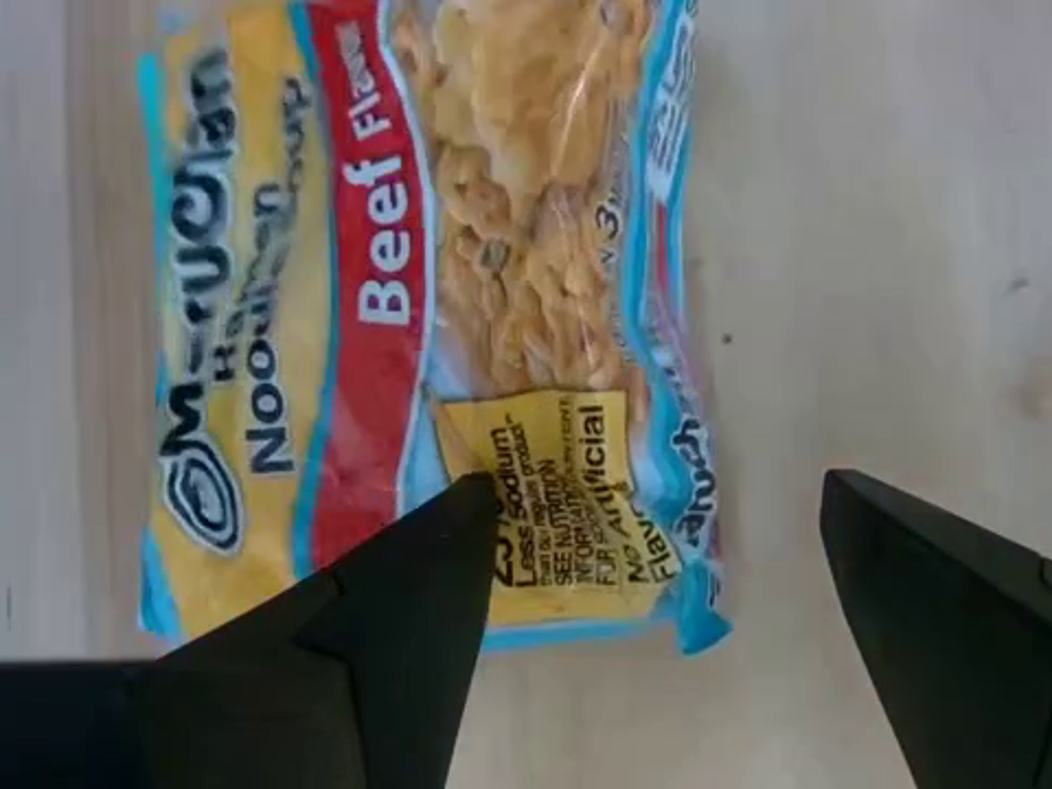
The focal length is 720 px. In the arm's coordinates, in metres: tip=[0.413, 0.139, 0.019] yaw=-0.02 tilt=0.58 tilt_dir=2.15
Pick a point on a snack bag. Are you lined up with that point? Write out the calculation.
Snack bag: at (419, 156)
Where the gripper would land: (675, 511)
Offset right in the picture ≈ -0.032 m
Offset up in the picture ≈ 0.052 m
Picture right, in the arm's axes = (cos(yaw), sin(yaw)) = (cos(-0.02), sin(-0.02)) = (1.000, -0.020)
Picture up, in the arm's axes = (-sin(yaw), cos(yaw)) = (0.020, 1.000)
Move = offset right × picture right + offset up × picture up = -0.032 × (1.000, -0.020) + 0.052 × (0.020, 1.000) = (-0.031, 0.053) m
New position = tip + move = (0.413, 0.139) + (-0.031, 0.053) = (0.382, 0.192) m
Distance to move = √((-0.031)² + 0.053²) = 0.061 m
Lined up (within 0.02 m)? 0.061 ≥ 0.02, so no
